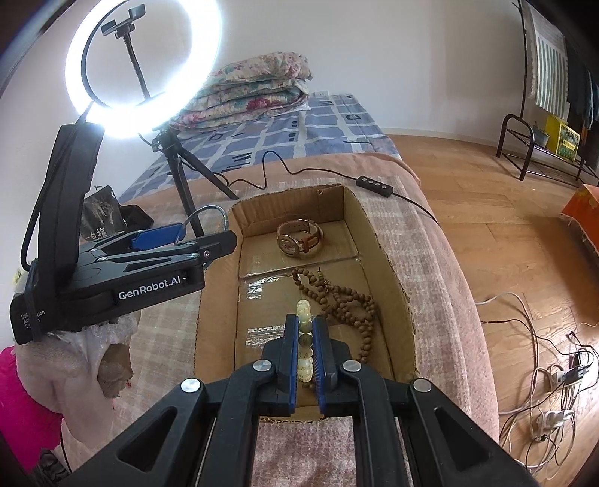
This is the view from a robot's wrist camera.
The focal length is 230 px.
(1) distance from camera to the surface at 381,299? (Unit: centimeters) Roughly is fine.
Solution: 21 cm
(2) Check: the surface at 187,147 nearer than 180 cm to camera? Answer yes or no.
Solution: Yes
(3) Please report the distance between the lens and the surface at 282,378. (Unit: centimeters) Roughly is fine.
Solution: 7 cm
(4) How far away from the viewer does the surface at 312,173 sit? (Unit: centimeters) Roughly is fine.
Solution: 44 cm
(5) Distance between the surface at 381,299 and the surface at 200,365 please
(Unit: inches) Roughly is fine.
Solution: 7 in
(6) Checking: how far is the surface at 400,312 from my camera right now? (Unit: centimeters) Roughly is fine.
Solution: 17 cm
